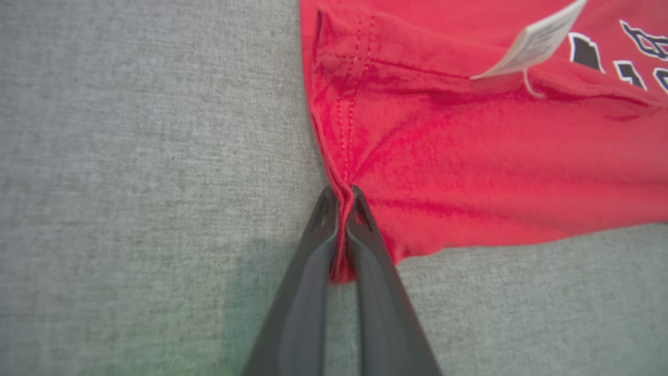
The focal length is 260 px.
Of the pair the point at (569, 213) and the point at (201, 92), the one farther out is the point at (569, 213).
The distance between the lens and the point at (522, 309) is 9 centimetres.
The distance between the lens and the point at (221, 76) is 9 centimetres.
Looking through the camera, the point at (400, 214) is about 9 centimetres away.
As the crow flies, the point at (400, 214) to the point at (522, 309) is 6 centimetres.
